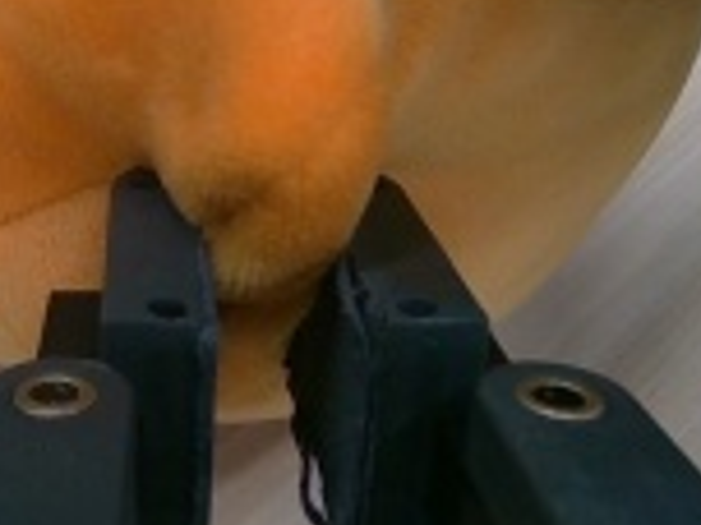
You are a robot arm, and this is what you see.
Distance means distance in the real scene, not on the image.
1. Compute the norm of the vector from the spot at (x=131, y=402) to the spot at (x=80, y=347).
Close to 1.6cm.
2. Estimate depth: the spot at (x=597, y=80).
I'd say 11.0cm.
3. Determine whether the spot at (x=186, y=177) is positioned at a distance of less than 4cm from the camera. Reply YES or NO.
NO.
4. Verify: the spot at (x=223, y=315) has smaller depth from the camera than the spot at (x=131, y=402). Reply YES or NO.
NO.
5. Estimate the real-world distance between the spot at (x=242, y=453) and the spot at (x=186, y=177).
Just about 8.9cm.
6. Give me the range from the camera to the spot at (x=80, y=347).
I'd estimate 8.4cm.
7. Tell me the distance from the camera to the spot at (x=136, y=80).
Close to 8.8cm.
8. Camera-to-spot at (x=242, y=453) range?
Approximately 16.9cm.
